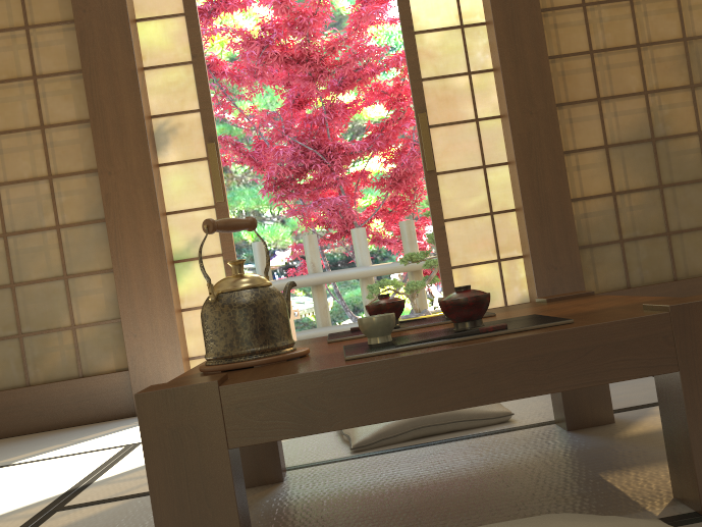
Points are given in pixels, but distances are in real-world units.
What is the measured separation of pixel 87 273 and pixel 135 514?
2.54 metres

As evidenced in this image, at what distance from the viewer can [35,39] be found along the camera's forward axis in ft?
15.1

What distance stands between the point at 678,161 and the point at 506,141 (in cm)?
91

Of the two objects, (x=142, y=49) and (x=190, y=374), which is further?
(x=142, y=49)

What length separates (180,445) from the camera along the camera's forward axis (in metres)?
1.43

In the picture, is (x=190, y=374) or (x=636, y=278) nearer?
(x=190, y=374)

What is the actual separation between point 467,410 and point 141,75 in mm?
2790

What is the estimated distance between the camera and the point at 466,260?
472 cm

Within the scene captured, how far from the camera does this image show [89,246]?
180 inches

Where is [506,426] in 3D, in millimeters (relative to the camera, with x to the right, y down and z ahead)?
(441, 461, 2530)

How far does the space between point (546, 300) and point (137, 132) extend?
109 inches

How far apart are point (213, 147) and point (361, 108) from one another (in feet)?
15.0

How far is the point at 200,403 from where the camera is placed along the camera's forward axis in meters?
1.44

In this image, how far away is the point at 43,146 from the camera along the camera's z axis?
4.59 meters

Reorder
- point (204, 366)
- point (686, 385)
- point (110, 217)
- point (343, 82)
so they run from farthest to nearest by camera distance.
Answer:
point (343, 82) > point (110, 217) > point (204, 366) > point (686, 385)

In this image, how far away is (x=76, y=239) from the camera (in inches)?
180

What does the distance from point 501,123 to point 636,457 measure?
3.04 metres

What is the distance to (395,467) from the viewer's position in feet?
7.35

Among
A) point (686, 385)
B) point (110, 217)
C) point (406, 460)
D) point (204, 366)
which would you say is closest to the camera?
point (686, 385)

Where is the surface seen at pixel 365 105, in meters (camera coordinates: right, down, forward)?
(0.14, -1.55, 8.91)

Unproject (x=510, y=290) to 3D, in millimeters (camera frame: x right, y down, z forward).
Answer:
(844, 140, 4720)

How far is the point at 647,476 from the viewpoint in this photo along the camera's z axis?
1744 millimetres

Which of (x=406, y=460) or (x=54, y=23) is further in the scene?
(x=54, y=23)
